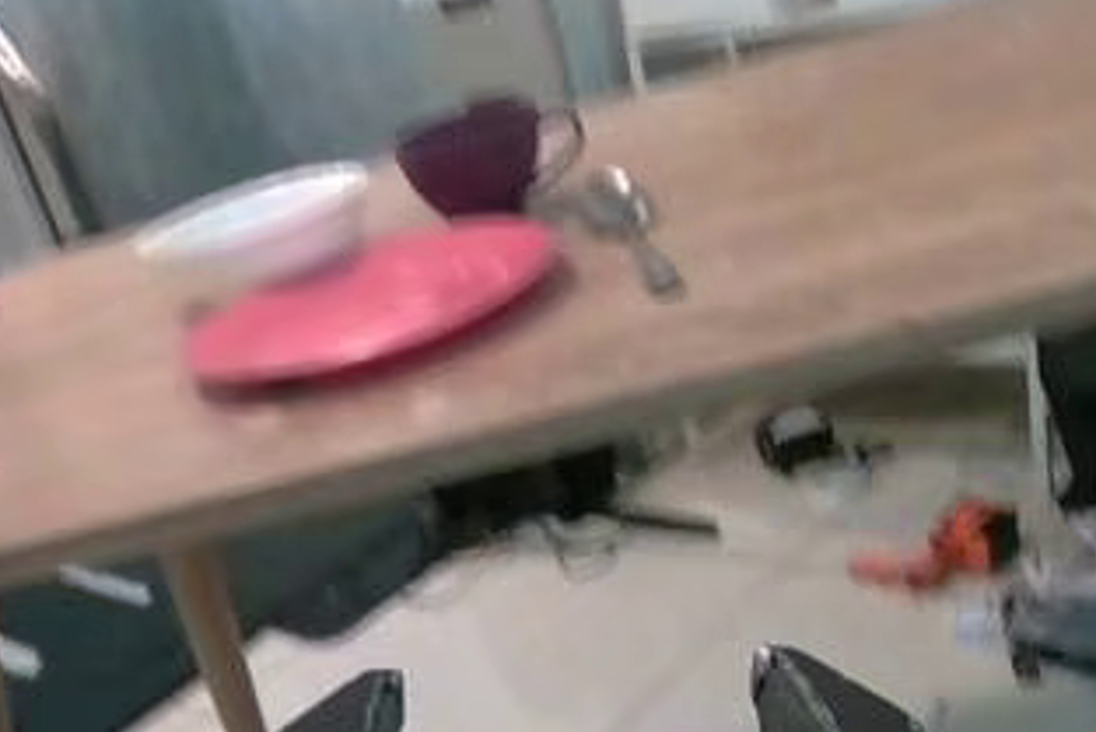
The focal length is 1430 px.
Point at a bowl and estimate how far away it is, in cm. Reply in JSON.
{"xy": [278, 229], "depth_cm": 84.3}
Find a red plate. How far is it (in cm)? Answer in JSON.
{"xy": [418, 285], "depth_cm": 80.0}
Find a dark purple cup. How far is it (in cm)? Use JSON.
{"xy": [470, 162], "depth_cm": 84.9}
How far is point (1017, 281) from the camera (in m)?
0.593
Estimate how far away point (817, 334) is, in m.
0.600
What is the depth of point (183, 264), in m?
0.865
